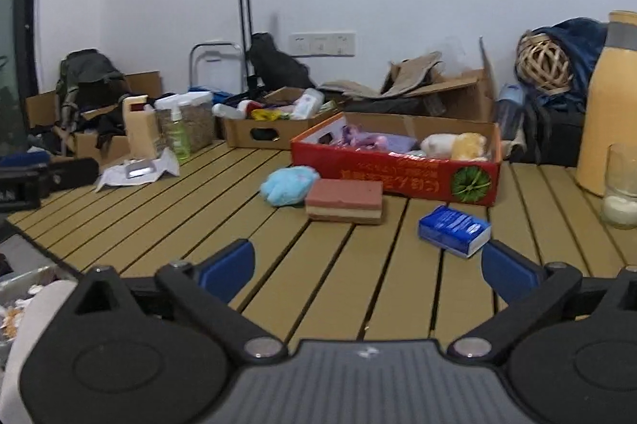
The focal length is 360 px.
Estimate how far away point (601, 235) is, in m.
0.40
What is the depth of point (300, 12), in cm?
124.5
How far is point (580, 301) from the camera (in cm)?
7.6
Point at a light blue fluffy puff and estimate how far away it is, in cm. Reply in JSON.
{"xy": [288, 185], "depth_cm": 50.1}
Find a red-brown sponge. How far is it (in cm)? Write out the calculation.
Location: (345, 200)
Edges: (305, 199), (382, 204)
Apparent span = sqrt((382 - 305)**2 + (204 - 199)**2) = 77 px
Real span ~ 10.2 cm
Depth = focal length * real span / apparent span = 360 * 10.2 / 77 = 47.7 cm
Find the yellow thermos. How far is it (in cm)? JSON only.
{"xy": [620, 101], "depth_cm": 45.0}
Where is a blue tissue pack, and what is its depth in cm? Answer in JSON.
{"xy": [454, 230], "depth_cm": 39.4}
